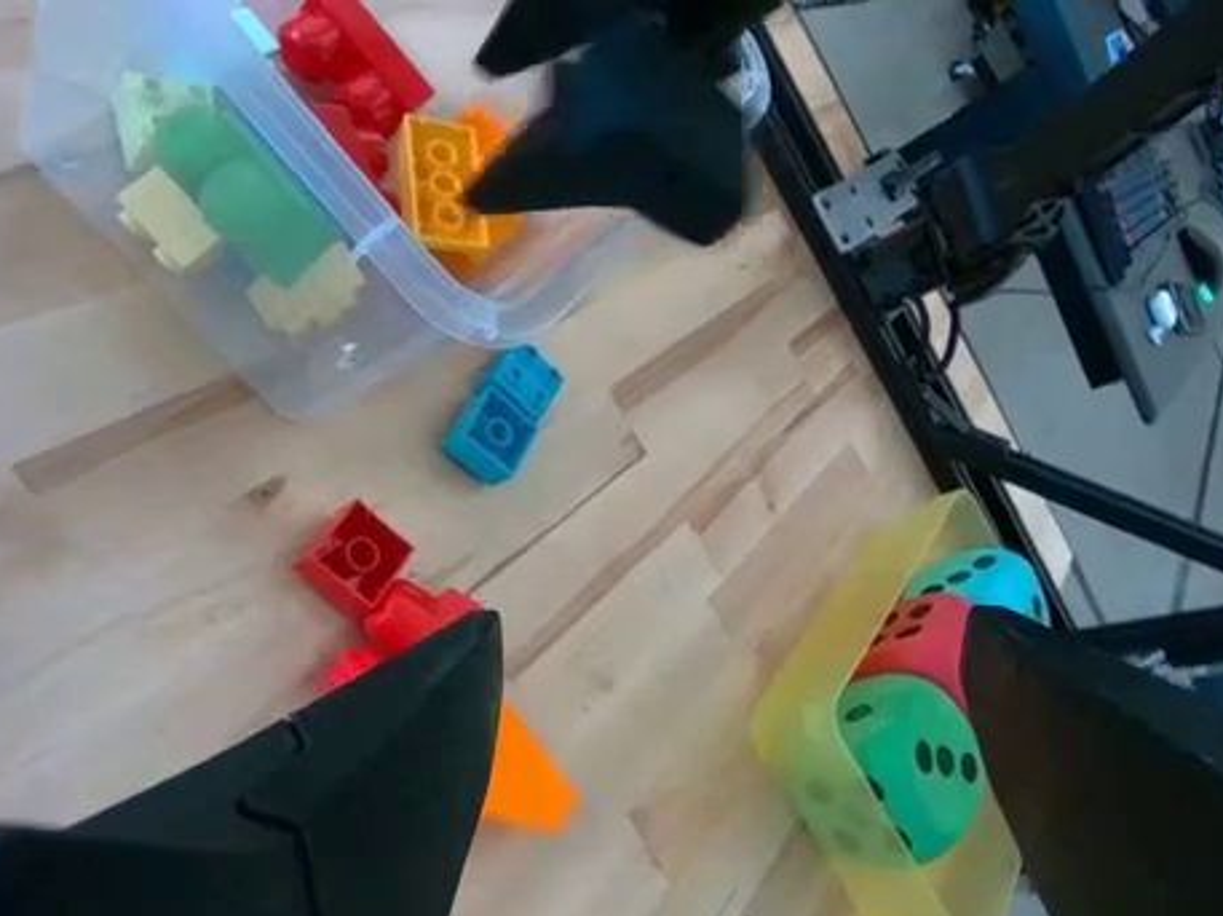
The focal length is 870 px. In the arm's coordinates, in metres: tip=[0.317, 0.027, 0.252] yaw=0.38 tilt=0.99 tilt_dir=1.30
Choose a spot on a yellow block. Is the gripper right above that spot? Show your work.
Yellow block: at (159, 212)
Going straight down, the gripper lands at: (157, 763)
Offset right in the picture ≈ -0.048 m
Offset up in the picture ≈ 0.167 m
Picture right, in the arm's axes = (cos(yaw), sin(yaw)) = (cos(0.38), sin(0.38)) = (0.929, 0.371)
Picture up, in the arm's axes = (-sin(yaw), cos(yaw)) = (-0.371, 0.929)
Move = offset right × picture right + offset up × picture up = -0.048 × (0.929, 0.371) + 0.167 × (-0.371, 0.929) = (-0.107, 0.137) m
Target = tip + move = (0.317, 0.027) + (-0.107, 0.137) = (0.210, 0.164) m
Length of the move = √((-0.107)² + 0.137²) = 0.174 m
Lined up (within 0.02 m)? 0.174 ≥ 0.02, so no
